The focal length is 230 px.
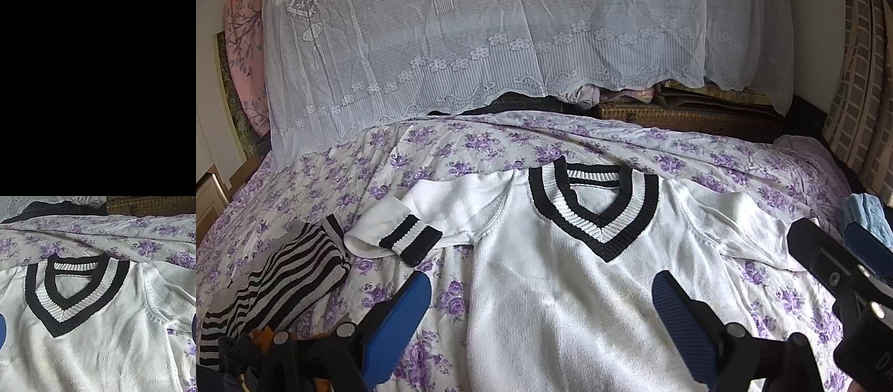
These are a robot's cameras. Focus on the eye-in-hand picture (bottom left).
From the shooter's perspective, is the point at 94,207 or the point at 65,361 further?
the point at 94,207

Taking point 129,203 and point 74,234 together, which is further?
point 129,203

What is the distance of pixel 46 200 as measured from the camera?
766mm

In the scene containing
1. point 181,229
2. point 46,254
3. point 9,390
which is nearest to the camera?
point 9,390

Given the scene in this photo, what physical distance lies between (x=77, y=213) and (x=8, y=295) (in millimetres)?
436

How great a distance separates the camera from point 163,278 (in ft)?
1.416

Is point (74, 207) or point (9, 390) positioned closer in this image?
point (9, 390)

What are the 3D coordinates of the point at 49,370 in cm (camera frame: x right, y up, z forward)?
(-6.6, -10.9, 31.0)

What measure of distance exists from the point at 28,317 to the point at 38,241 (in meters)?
0.294

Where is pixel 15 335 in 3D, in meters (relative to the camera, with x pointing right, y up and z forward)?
(-0.138, -0.075, 0.378)

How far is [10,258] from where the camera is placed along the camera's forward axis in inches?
23.17

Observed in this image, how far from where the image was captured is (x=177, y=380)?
27.8 cm

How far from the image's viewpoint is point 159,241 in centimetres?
50.1

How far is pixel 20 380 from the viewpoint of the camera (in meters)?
0.306

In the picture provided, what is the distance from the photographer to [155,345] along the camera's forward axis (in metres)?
0.325

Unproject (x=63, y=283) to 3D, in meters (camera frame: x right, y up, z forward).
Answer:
(-0.072, 0.020, 0.481)

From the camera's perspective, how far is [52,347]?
0.345 m

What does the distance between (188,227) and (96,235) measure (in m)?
0.226

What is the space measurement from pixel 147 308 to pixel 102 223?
287 millimetres

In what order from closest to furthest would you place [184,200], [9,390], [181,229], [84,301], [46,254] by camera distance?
1. [9,390]
2. [84,301]
3. [181,229]
4. [46,254]
5. [184,200]

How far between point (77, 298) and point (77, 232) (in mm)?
223

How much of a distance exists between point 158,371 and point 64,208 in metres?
0.663

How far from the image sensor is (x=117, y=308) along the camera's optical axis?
15.48 inches
